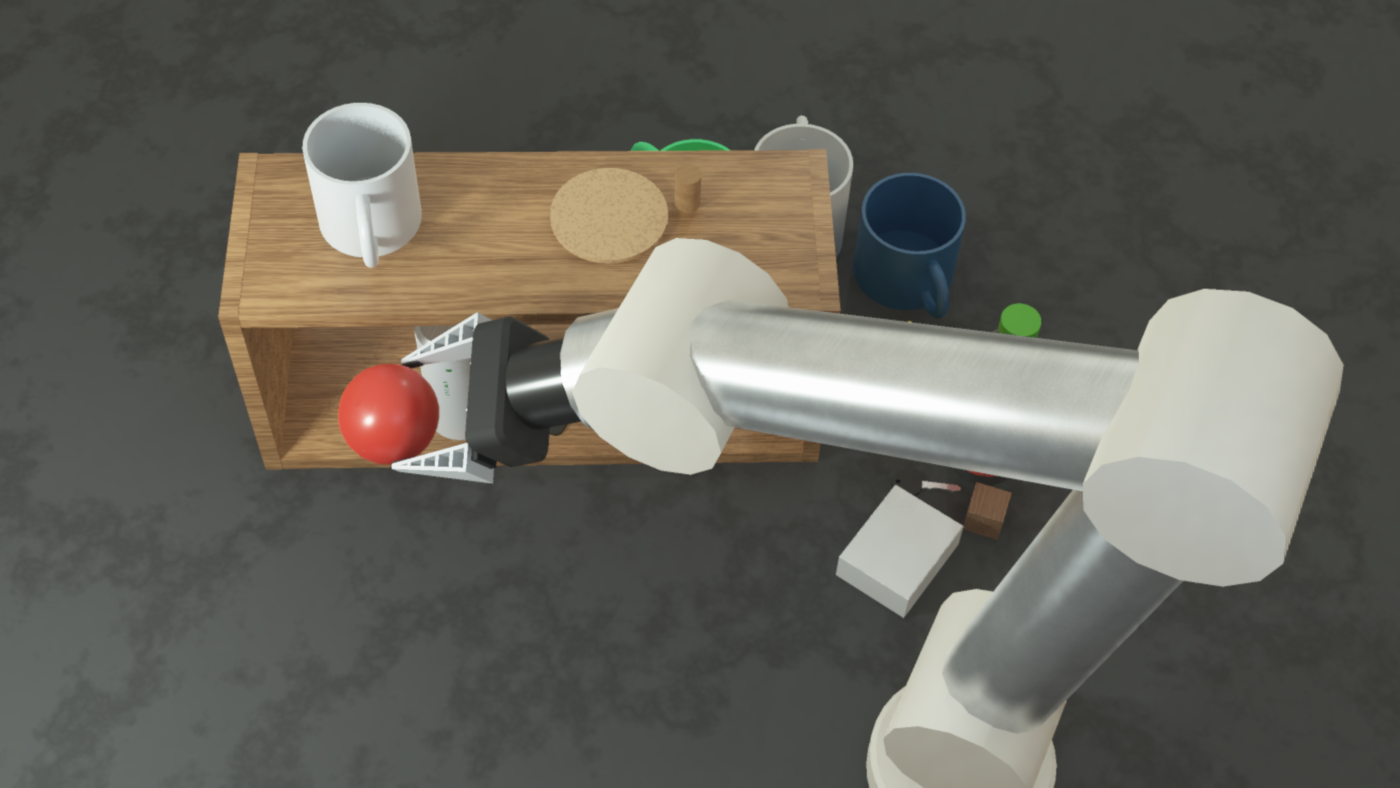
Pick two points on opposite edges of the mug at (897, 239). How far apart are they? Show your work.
True size ~ 8.5 cm
Endpoints: (858, 232), (957, 251)
Apparent size = sqrt((957 - 858)**2 + (251 - 232)**2) = 101 px
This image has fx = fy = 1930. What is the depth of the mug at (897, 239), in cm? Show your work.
Distance from the camera = focal length * true size / apparent size = 1930 * 8.5 / 101 = 162.4 cm
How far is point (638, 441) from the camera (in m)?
1.253
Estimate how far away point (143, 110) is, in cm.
178.5
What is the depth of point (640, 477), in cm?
158.2
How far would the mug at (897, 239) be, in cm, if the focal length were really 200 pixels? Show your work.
Distance from the camera = focal length * true size / apparent size = 200 * 8.5 / 101 = 16.8 cm
